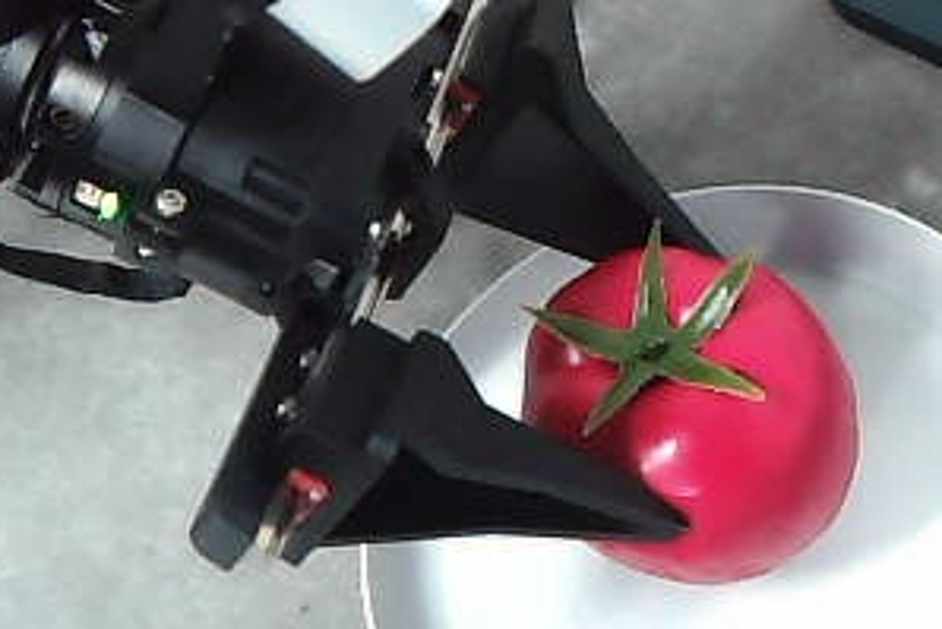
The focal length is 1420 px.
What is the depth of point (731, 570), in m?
0.323
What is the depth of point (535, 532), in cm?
29.7
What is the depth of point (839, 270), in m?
0.384
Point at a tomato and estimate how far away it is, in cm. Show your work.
Location: (684, 365)
Endpoints: (611, 256), (781, 560)
Apparent size = √((781 - 611)² + (560 - 256)²) = 348 px
Actual size ≈ 7.8 cm
Depth = focal length × actual size / apparent size = 1420 × 7.8 / 348 = 31.8 cm
